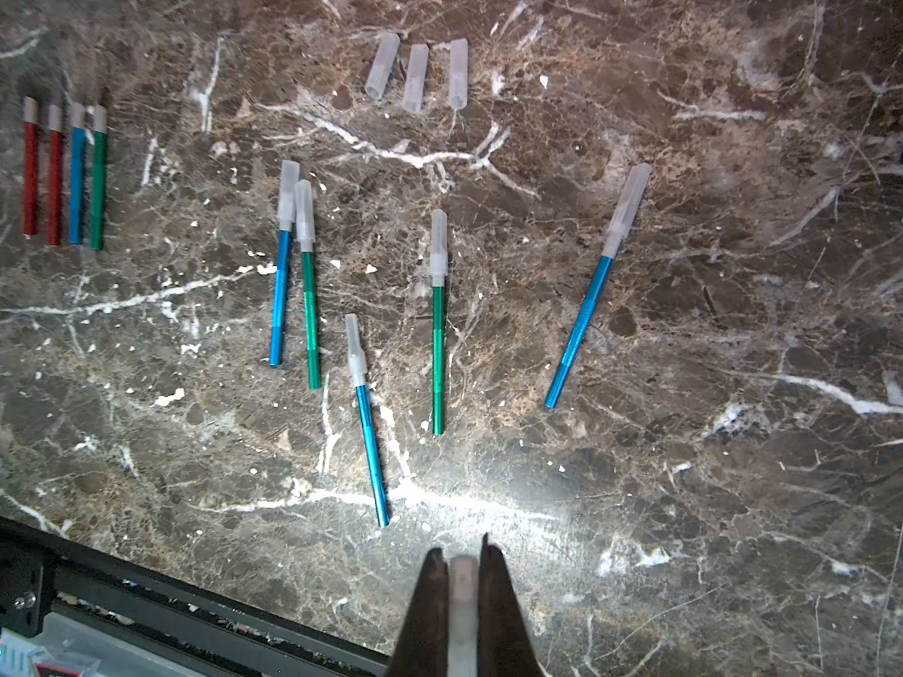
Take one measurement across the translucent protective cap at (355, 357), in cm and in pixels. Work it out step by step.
True size: about 4.8 cm
Edges: (347, 314), (361, 384)
Size in the image = sqrt((361 - 347)^2 + (384 - 314)^2) = 71 px
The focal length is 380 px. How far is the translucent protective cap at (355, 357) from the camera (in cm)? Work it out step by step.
Distance = focal length * true size / size in the image = 380 * 4.8 / 71 = 25.7 cm
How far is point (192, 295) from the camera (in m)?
0.311
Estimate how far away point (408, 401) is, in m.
0.269
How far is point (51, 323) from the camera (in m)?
0.346
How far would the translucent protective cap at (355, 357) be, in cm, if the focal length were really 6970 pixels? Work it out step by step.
Distance = focal length * true size / size in the image = 6970 * 4.8 / 71 = 471.2 cm
